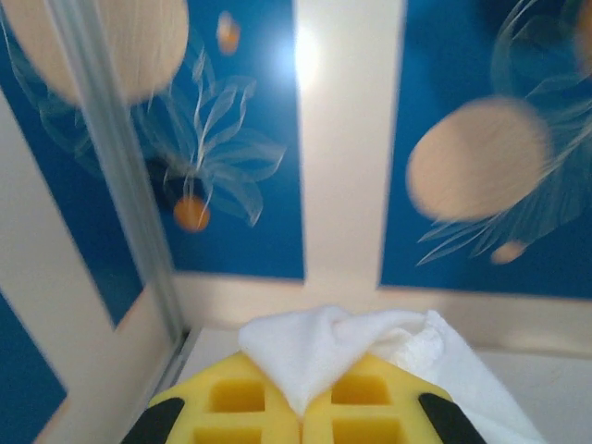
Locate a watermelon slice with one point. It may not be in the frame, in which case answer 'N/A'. N/A
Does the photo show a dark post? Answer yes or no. No
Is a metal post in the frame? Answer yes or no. Yes
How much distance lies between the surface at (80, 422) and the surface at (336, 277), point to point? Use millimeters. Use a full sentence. The Euclidean distance from the surface at (80, 422) to the surface at (336, 277) measures 426mm.
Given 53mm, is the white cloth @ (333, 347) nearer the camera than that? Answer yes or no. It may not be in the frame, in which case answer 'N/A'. No
